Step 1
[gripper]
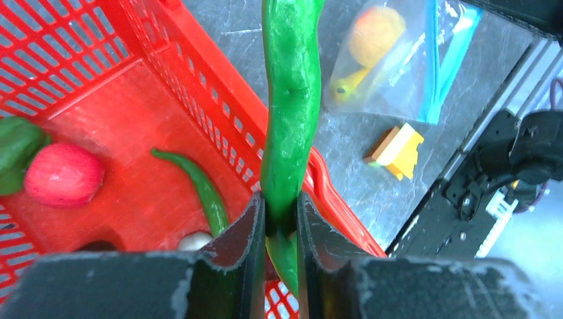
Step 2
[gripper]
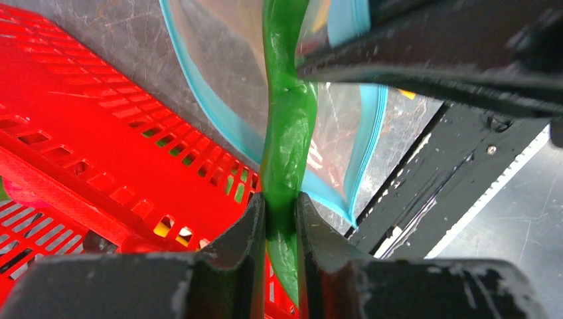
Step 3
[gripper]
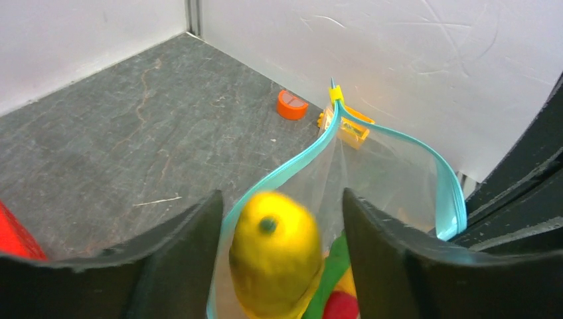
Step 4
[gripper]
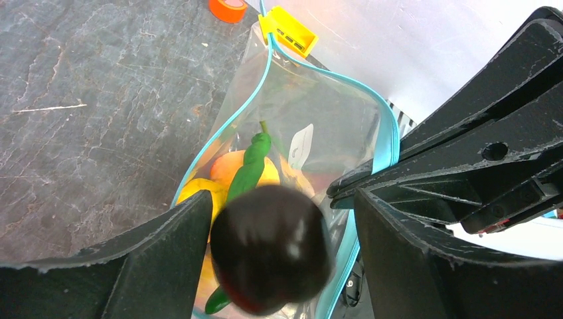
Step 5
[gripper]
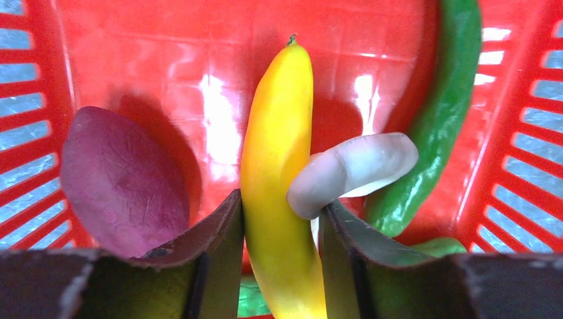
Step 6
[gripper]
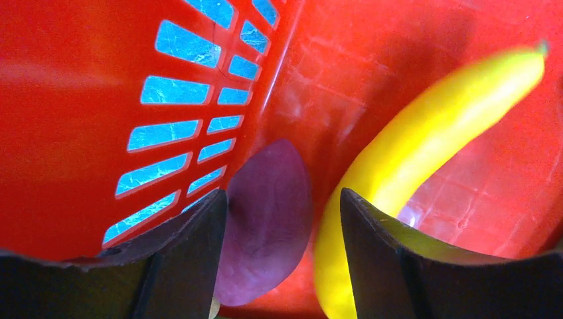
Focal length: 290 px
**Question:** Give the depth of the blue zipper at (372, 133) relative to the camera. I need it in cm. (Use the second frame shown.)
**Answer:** That's 14.7 cm.

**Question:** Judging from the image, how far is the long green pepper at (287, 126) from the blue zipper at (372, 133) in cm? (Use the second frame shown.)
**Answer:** 5.3 cm

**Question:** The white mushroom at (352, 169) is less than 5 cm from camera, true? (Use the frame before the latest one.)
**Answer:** nope

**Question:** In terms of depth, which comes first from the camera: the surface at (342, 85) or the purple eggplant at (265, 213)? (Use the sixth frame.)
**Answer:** The purple eggplant at (265, 213) is closer to the camera.

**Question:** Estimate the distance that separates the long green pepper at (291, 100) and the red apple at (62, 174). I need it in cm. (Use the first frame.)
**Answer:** It comes to 32.9 cm.

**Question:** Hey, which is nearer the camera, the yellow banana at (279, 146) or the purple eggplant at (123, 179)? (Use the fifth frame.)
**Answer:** The yellow banana is closer.

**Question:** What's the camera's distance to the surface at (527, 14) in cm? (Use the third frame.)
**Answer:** Estimated at 39.4 cm.

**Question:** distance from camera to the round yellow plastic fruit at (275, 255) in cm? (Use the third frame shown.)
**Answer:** 12.3 cm, roughly.

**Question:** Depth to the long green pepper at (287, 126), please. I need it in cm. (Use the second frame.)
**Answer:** The depth is 11.8 cm.

